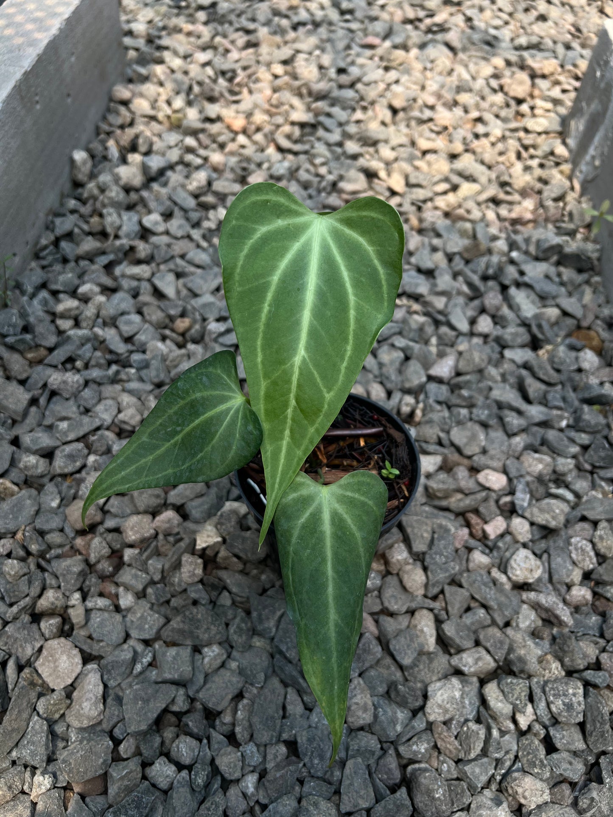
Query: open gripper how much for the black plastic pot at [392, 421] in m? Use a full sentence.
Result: In reality, the black plastic pot at [392, 421] is 0.110 m wide.
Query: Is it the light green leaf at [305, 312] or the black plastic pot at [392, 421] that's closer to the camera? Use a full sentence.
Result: The light green leaf at [305, 312] and the black plastic pot at [392, 421] differ in depth, and the closer of them is the light green leaf.
